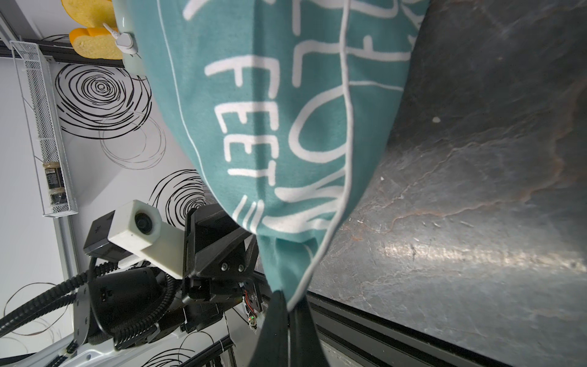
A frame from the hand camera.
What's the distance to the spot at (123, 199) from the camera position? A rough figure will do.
The spot at (123, 199) sits about 69 cm away.

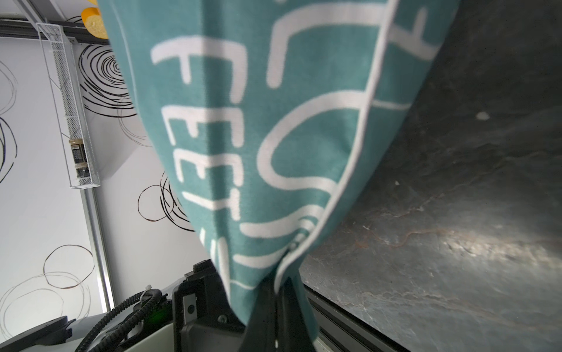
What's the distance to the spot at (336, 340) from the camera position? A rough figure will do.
The spot at (336, 340) sits about 23 cm away.

